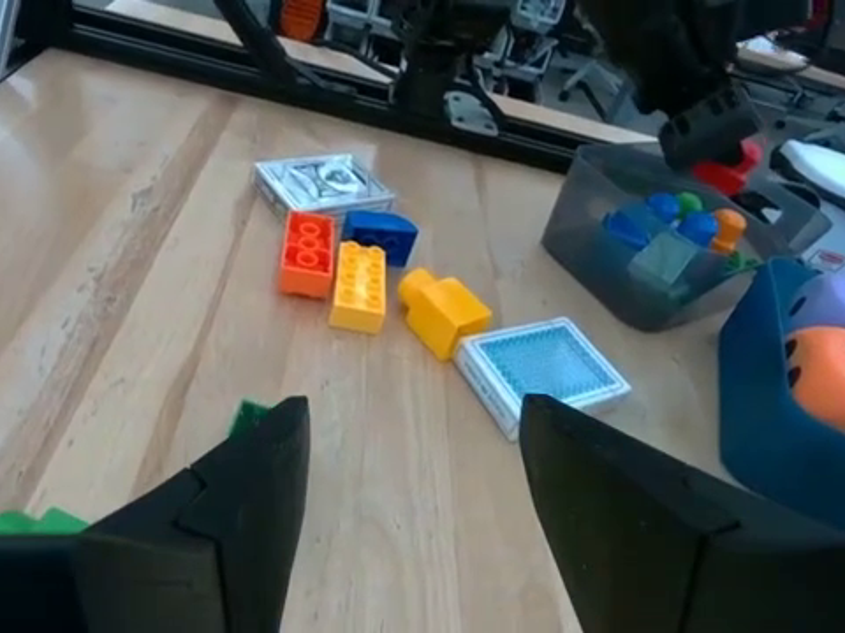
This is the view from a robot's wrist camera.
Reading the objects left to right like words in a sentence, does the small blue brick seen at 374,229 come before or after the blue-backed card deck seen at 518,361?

before

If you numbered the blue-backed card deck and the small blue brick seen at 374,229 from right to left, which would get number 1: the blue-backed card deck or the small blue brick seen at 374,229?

the blue-backed card deck

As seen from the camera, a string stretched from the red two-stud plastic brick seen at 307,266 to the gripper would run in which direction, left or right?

right

